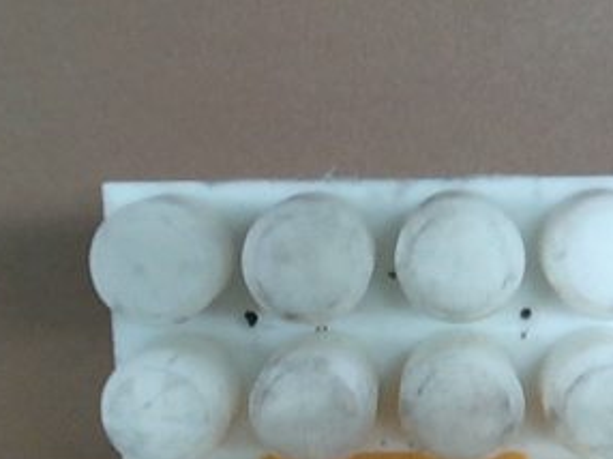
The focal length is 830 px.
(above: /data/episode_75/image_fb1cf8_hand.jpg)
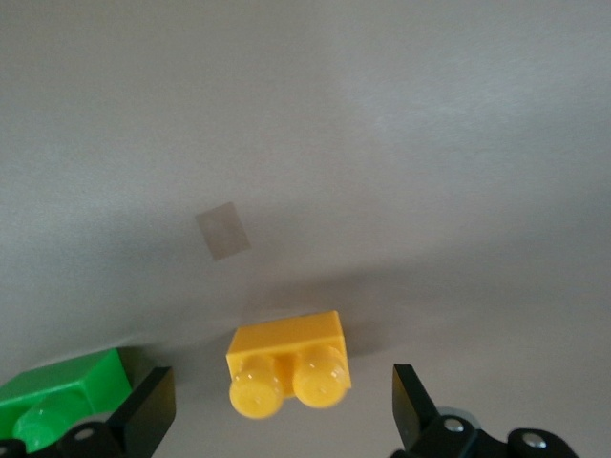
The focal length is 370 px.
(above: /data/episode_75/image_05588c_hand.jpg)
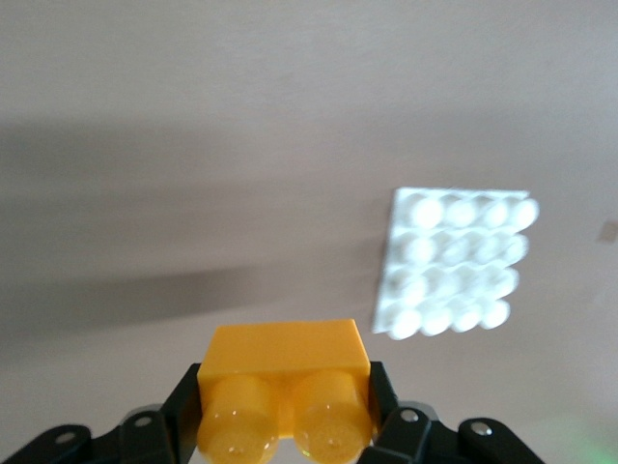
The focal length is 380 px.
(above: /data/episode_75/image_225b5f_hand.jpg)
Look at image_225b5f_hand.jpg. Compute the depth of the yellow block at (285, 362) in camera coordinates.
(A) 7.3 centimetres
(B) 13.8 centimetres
(B)
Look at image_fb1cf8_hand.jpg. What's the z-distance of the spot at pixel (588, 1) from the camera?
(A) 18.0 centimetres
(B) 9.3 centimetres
(A)
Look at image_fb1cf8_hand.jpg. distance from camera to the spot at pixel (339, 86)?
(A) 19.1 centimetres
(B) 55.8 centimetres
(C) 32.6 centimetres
(A)
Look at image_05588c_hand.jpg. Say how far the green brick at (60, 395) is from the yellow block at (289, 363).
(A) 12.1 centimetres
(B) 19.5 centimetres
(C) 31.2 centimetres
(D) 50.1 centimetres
(A)
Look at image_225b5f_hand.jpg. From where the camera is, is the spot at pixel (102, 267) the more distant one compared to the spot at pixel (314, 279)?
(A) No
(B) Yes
(A)
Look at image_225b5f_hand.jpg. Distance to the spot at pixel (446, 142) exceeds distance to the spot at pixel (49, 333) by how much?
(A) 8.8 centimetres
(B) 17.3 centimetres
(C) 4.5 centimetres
(C)
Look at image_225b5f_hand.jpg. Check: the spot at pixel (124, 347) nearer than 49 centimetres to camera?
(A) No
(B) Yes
(B)
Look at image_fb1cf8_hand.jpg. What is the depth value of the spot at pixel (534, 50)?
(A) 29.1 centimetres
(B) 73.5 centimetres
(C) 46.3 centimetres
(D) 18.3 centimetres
(D)
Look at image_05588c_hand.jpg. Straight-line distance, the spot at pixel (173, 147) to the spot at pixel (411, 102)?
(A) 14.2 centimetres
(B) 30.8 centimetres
(A)
